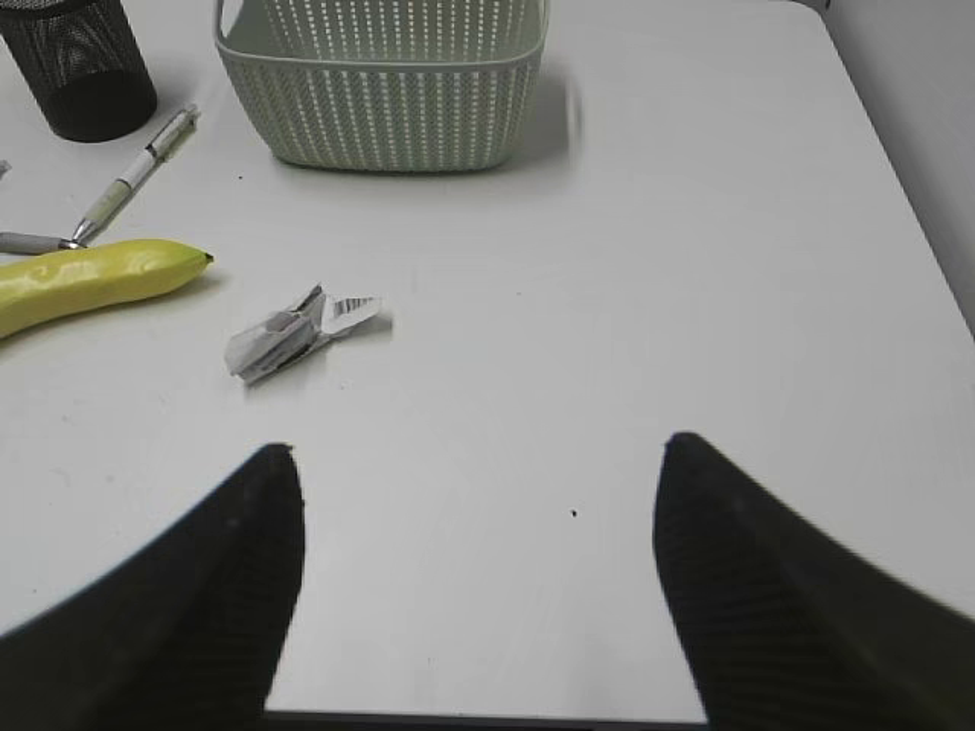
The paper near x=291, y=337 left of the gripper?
yes
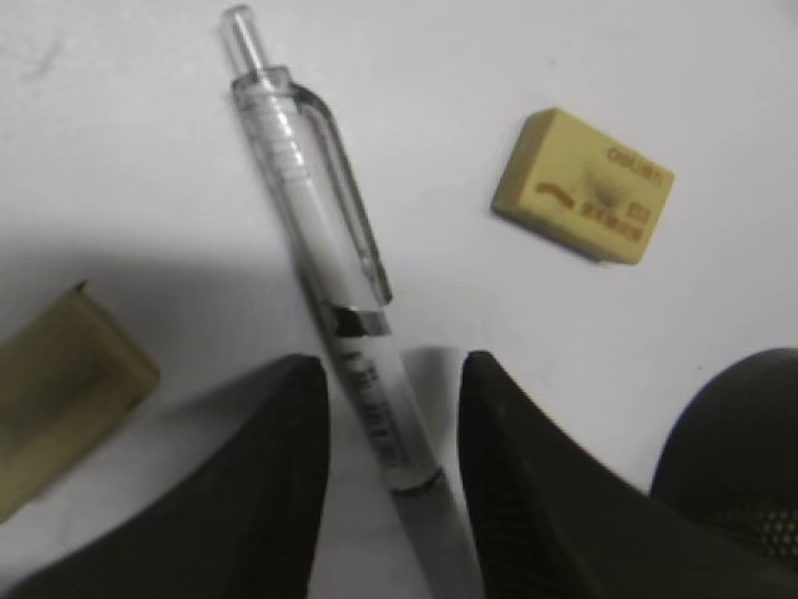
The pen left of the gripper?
yes
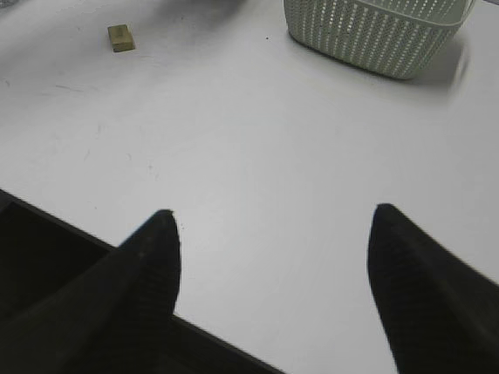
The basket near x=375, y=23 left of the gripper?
no
